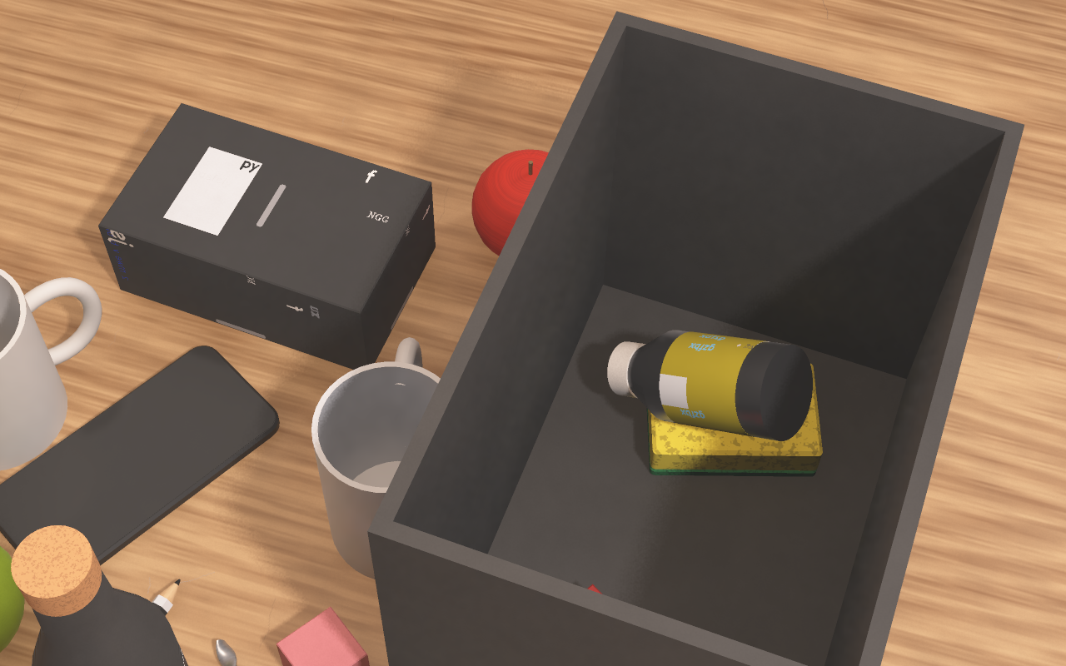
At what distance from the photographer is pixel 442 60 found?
105.3 centimetres

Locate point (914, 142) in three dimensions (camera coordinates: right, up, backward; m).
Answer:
(0.183, 0.091, -0.764)

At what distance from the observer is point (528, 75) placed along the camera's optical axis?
104.7cm

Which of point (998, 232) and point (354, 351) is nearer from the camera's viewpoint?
point (354, 351)

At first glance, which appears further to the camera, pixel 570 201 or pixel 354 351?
pixel 354 351

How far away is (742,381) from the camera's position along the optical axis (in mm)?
801

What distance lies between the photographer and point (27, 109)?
102.5 centimetres

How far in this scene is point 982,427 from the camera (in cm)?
90.5

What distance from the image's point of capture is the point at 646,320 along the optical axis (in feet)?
3.077

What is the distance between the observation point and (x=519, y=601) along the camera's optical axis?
62.1 cm

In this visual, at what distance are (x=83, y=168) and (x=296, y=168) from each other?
0.166 meters

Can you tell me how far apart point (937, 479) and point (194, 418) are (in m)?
0.415

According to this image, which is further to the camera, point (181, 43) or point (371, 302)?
point (181, 43)

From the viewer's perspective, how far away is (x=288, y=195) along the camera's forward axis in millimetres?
908

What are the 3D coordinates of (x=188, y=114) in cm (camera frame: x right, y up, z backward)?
(-20.3, 12.9, -94.0)

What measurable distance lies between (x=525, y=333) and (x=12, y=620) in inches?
11.56

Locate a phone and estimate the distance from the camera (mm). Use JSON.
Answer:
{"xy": [141, 455], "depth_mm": 877}

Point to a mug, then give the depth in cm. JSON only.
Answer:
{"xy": [35, 367], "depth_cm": 84.4}

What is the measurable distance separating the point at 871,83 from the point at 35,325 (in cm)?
44.8
